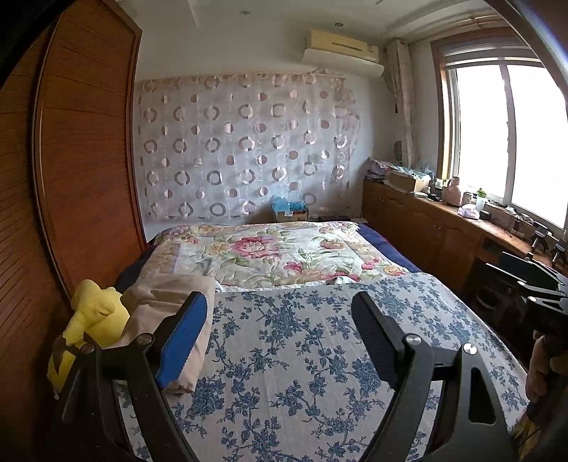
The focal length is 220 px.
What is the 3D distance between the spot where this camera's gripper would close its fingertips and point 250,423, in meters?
0.193

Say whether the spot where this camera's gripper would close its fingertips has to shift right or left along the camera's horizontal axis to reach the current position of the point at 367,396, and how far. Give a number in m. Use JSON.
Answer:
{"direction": "right", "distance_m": 0.117}

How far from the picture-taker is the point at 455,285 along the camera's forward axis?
1.125m

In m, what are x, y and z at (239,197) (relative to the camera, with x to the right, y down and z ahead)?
(-0.378, -0.401, 2.079)

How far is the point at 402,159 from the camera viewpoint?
1920mm

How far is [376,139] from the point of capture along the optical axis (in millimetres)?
2061

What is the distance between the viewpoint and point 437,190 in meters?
1.536

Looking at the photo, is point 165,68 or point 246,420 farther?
point 165,68

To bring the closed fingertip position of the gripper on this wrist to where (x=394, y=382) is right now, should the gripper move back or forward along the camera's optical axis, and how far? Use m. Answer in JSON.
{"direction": "back", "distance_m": 0.070}

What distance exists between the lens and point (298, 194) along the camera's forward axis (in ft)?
7.116

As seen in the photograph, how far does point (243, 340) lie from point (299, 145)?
78.52 inches

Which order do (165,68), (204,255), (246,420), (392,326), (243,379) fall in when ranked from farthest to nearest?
(165,68)
(204,255)
(243,379)
(246,420)
(392,326)

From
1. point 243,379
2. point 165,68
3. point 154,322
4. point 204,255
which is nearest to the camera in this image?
point 243,379

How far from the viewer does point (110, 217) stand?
0.811m

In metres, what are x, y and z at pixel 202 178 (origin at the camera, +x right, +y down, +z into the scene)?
(-0.723, -0.574, 1.938)

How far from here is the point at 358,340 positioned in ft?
1.016

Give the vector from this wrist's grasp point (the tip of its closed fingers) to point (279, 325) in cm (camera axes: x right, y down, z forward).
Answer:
(0.2, 11.0, 21.6)

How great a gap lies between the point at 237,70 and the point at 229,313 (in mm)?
2121

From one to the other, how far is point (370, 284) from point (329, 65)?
2.198 m

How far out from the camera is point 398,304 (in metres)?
0.386

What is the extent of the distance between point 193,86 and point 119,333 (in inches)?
80.61

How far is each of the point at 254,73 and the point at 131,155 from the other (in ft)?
4.630

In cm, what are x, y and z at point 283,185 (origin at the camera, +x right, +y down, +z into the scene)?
(4.9, -52.3, 212.1)

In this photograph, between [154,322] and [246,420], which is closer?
[246,420]

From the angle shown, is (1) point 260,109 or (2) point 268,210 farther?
(2) point 268,210

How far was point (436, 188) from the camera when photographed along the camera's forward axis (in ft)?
5.060

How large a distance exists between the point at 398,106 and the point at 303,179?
1.331 meters
